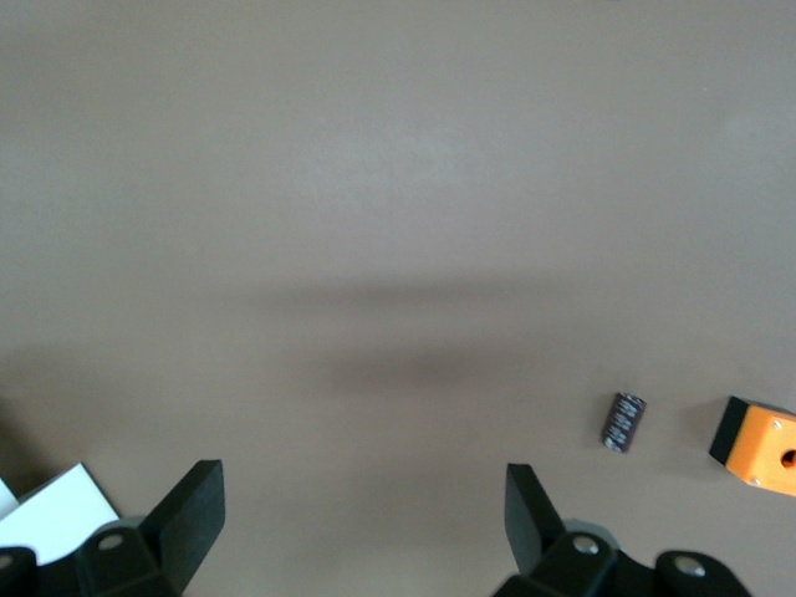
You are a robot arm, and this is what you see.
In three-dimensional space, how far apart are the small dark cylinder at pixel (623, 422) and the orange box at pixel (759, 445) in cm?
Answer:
13.2cm
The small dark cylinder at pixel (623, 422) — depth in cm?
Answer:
53.2cm
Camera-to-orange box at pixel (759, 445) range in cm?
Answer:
49.8cm
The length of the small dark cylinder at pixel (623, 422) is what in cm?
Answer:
6.6cm
